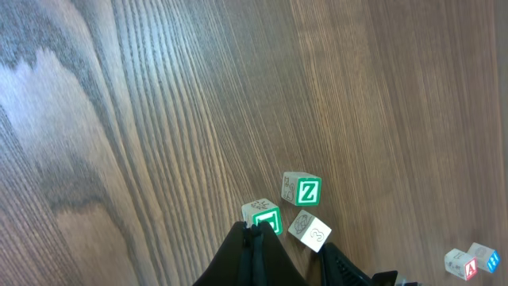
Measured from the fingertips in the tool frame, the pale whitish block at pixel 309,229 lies 6.0 cm right, 13.0 cm down and 13.5 cm forward.
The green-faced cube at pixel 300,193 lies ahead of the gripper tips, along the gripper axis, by 14.4 cm.
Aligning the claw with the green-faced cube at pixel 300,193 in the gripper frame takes 4.8 cm right and 9.0 cm down.
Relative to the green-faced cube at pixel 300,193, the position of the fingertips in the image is lower.
